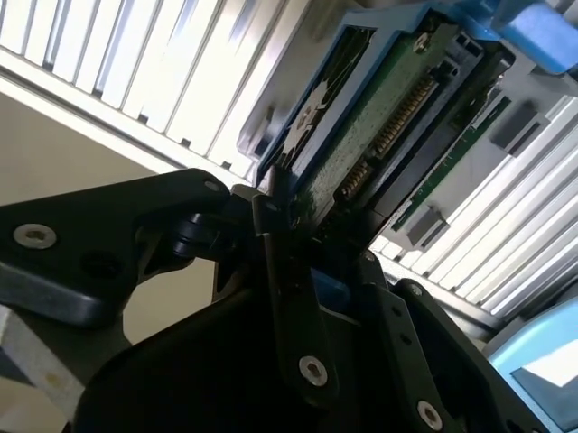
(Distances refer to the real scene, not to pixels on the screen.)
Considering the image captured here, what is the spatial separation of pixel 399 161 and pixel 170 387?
3.33 inches

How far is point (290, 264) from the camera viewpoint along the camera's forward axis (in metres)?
0.093

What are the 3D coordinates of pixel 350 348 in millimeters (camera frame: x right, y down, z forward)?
(15, 33, 87)

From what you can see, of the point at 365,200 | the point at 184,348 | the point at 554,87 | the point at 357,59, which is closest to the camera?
the point at 184,348

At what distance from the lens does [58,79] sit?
0.300 m

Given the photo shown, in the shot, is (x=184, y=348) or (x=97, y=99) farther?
(x=97, y=99)

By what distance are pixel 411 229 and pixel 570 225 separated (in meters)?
0.156

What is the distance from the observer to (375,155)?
0.362 feet

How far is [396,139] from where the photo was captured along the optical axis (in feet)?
0.351

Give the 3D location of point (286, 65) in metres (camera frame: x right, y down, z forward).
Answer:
(-0.001, -0.118, 0.281)

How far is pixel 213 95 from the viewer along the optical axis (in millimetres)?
303

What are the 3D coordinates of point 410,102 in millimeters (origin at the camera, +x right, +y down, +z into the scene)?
(36, -33, 103)

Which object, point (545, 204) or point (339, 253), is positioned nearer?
point (339, 253)

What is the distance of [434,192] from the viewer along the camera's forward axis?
31.9 cm

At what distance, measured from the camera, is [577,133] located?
0.299 metres

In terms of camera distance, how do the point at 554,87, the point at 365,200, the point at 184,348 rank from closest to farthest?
1. the point at 184,348
2. the point at 365,200
3. the point at 554,87

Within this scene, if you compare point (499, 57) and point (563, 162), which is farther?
point (563, 162)

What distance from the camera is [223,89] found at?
30.0cm

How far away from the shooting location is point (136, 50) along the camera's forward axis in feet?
0.944

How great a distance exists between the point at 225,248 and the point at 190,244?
0.037 ft

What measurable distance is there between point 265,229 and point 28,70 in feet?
1.024

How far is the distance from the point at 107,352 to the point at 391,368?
0.057m

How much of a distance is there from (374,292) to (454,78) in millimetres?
63
